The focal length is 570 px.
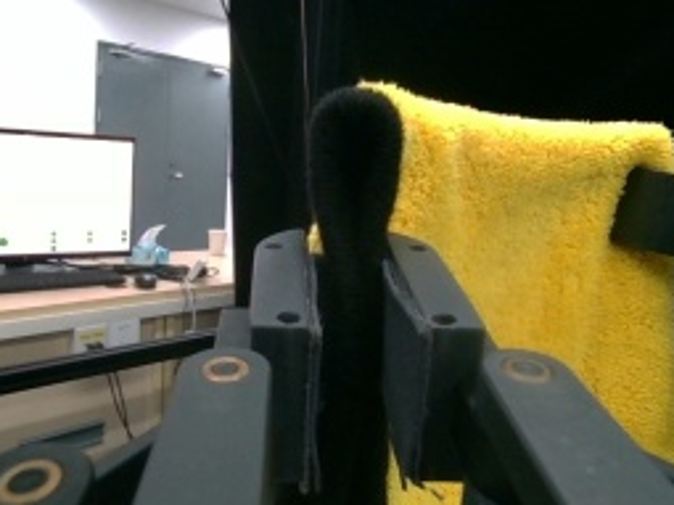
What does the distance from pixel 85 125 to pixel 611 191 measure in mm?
4380

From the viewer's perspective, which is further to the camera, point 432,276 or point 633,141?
point 633,141

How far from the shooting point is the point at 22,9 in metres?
3.520

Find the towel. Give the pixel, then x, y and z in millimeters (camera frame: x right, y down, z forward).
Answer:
(527, 286), at (57, 10, 180)

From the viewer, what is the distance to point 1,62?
3.456m

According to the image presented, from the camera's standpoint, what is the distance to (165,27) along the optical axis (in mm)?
4438

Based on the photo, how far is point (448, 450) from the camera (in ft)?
0.268

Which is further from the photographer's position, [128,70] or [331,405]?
[128,70]

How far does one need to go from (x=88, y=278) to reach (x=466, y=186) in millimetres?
1481

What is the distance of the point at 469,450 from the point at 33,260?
1.665 meters

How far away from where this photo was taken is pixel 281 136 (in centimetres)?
136.3

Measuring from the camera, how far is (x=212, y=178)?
521.4cm

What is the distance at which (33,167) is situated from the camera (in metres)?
1.462

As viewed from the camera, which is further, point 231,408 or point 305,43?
point 305,43

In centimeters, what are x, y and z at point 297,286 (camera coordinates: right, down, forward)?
(-0.6, 0.5, 9.1)

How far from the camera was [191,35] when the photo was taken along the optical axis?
4650 millimetres

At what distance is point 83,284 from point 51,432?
14.87 inches

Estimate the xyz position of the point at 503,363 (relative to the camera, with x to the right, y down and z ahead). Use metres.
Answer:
(0.021, 0.014, 0.075)
